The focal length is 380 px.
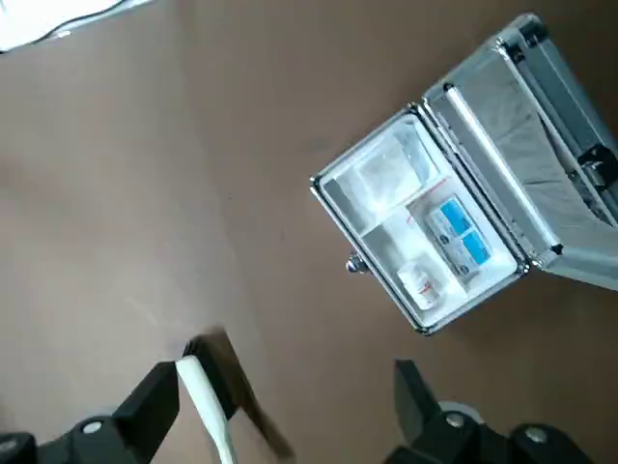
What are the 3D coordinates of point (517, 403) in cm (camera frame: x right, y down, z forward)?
(33.8, 27.7, 60.5)

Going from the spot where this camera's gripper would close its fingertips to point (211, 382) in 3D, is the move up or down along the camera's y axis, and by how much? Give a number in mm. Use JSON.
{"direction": "down", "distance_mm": 185}

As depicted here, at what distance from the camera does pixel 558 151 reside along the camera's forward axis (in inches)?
12.50

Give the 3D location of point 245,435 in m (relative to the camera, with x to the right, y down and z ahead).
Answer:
(-0.114, 0.356, 0.656)

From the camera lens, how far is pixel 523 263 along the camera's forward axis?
17.71 inches

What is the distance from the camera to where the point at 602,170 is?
0.269 meters

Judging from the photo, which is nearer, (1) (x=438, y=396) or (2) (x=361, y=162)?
(2) (x=361, y=162)

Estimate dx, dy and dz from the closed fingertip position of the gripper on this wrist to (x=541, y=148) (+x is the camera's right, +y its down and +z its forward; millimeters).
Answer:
(218, -132, 181)

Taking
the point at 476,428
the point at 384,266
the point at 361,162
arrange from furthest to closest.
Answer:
the point at 384,266 → the point at 361,162 → the point at 476,428

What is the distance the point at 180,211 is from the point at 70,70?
269 millimetres

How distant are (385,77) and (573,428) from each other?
2.075 ft

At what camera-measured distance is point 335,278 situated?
23.31 inches

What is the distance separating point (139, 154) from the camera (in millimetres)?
581

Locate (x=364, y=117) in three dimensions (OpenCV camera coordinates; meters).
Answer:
(0.079, -0.170, 0.545)

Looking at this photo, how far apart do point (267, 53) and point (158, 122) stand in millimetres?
195

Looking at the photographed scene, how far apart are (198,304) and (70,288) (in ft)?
0.734

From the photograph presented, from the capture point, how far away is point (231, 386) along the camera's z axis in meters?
0.641

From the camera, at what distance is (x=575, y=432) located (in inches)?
23.85

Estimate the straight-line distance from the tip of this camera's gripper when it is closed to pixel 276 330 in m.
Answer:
0.474

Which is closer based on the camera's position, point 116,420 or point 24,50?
point 116,420

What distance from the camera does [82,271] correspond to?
24.57 inches

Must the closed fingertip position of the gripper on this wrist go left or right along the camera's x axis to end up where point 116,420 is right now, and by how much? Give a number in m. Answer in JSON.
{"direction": "left", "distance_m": 0.047}

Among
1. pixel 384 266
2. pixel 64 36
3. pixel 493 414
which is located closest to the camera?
pixel 384 266

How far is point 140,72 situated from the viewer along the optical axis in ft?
1.833

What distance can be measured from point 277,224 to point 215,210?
3.94 inches

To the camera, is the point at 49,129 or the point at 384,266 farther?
the point at 49,129

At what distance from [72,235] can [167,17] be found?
37.5 cm
